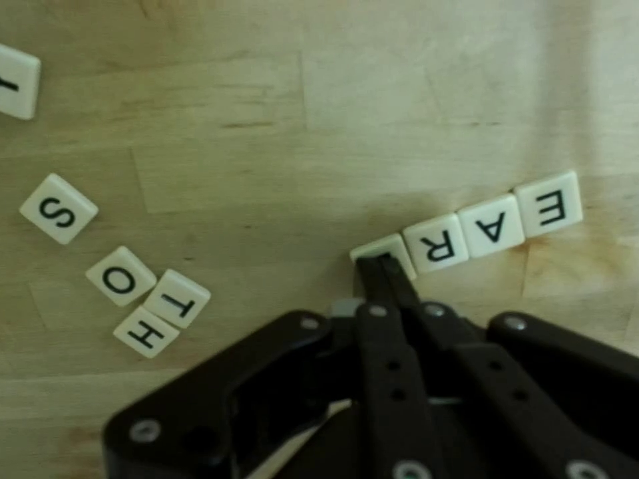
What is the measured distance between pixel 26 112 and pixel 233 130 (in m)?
0.062

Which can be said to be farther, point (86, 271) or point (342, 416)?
point (86, 271)

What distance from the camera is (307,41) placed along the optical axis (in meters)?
0.139

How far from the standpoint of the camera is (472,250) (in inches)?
6.70

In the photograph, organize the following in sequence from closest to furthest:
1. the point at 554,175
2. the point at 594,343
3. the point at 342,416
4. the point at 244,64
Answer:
the point at 342,416, the point at 594,343, the point at 244,64, the point at 554,175

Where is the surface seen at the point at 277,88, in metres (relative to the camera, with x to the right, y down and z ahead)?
(-0.013, -0.045, 0.145)

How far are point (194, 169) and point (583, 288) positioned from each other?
14.5 centimetres

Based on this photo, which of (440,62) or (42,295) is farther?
(42,295)

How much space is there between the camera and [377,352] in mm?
102

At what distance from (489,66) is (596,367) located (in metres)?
0.087

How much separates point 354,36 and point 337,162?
0.038 m

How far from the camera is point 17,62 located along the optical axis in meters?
0.134

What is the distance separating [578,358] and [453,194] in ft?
0.227

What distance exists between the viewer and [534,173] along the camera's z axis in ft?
0.533

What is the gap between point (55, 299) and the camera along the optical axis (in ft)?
0.582

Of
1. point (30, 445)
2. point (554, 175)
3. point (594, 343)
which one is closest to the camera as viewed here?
point (594, 343)

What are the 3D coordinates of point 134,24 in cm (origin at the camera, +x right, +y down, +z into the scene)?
(-5.2, -6.1, 13.4)

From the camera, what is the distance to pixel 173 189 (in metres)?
0.159

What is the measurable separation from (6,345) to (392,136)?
0.168m

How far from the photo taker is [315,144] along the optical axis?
0.154m

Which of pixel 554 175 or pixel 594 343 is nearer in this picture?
pixel 594 343

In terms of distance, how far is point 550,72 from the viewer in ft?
0.484

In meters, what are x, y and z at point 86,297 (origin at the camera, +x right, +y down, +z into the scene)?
(-0.087, 0.022, 0.177)
